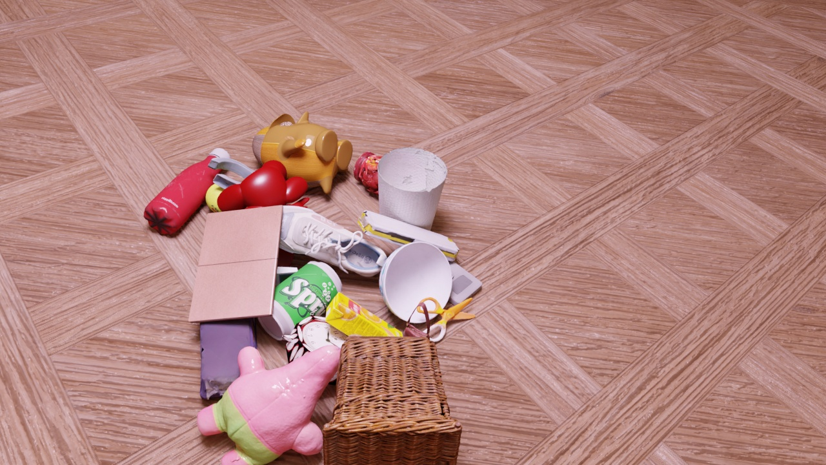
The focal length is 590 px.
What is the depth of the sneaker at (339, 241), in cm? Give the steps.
Opposite edges: (281, 224), (384, 261)
Real span parallel to the image plane: about 20.0 cm
Span in the image = sqrt((384 - 281)^2 + (261 - 224)^2) = 109 px
Distance = focal length * real span / span in the image = 590 * 20.0 / 109 = 108.3 cm
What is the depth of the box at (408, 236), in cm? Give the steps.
Opposite edges: (358, 219), (458, 252)
Real span parallel to the image plane: about 19.9 cm
Span in the image = sqrt((458 - 358)^2 + (252 - 219)^2) = 105 px
Distance = focal length * real span / span in the image = 590 * 19.9 / 105 = 111.8 cm
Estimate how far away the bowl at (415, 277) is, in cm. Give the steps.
Opposite edges: (415, 241), (415, 323)
Real span parallel to the image plane: about 14.9 cm
Span in the image = 323 - 241 = 82 px
Distance = focal length * real span / span in the image = 590 * 14.9 / 82 = 107.2 cm
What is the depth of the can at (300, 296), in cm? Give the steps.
Opposite edges: (262, 326), (336, 273)
Real span parallel to the image plane: about 15.9 cm
Span in the image = sqrt((336 - 262)^2 + (326 - 273)^2) = 91 px
Distance = focal length * real span / span in the image = 590 * 15.9 / 91 = 103.1 cm
